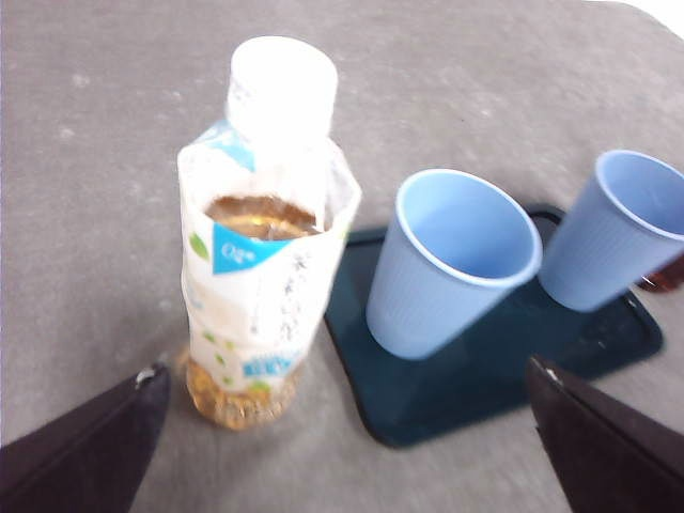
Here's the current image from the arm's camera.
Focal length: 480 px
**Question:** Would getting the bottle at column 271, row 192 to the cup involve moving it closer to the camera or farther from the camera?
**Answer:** farther

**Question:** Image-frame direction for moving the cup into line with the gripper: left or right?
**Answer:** left

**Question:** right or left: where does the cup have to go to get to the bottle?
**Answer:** left

